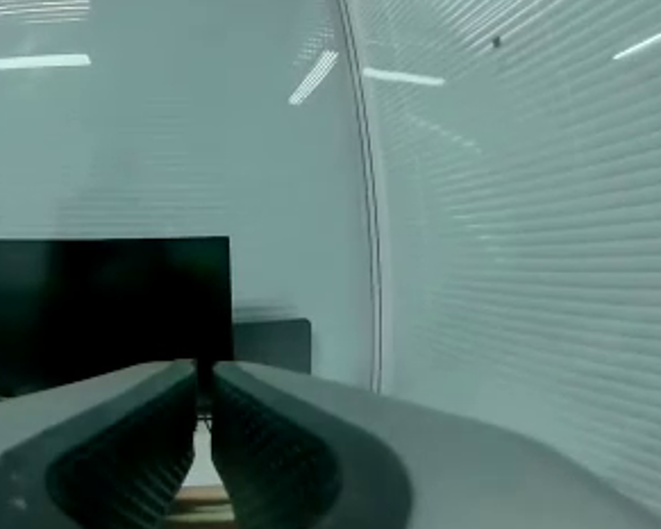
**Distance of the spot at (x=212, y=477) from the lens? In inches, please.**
24.1 inches

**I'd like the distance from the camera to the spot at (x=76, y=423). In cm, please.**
5.5 centimetres

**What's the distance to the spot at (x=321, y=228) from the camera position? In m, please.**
0.978 metres

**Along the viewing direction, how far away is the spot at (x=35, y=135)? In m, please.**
0.611 metres

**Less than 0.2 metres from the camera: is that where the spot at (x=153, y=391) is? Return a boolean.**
true

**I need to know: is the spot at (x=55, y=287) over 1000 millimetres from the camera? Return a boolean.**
false

